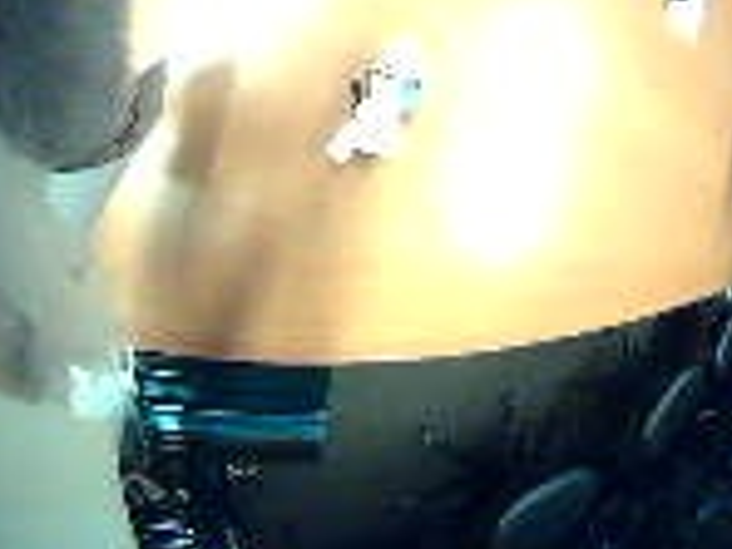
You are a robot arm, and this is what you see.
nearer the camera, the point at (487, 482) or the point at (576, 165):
the point at (576, 165)
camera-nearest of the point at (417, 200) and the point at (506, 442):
the point at (417, 200)
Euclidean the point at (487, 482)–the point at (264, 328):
1.807 meters
